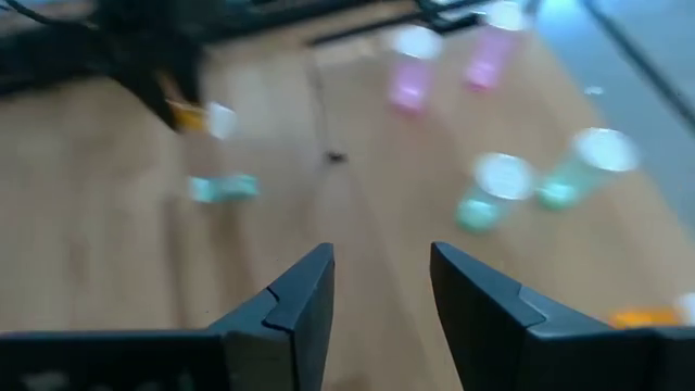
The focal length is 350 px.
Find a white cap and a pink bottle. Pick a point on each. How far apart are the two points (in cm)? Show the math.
White cap: pixel (503, 169), depth ≈ 18.3 cm
Pink bottle: pixel (505, 17), depth ≈ 23.0 cm
Offset across the image ≈ 10.6 cm
Depth offset = 23.0 − 18.3 = 4.7 cm
Straight-line distance = √(offset across the image² + depth offset²) = √(10.6² + 4.7²) = 11.6 cm
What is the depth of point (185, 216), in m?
0.396
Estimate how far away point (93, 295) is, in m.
0.362
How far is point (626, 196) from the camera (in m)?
0.240
